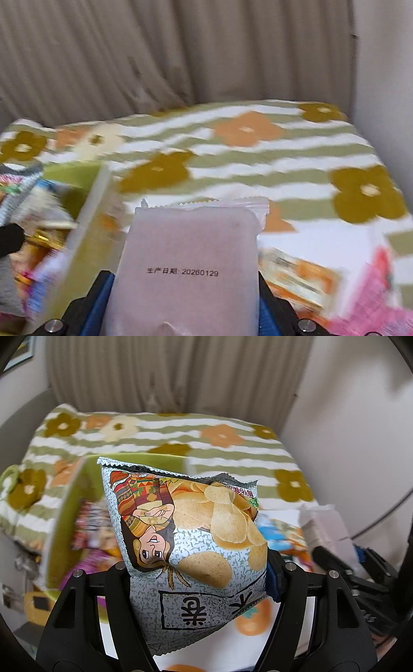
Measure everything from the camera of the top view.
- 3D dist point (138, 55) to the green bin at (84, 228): 1.143 meters
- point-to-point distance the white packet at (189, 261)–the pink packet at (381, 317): 0.219 meters
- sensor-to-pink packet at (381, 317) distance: 0.169 meters
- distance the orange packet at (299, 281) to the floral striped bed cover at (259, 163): 0.610 meters
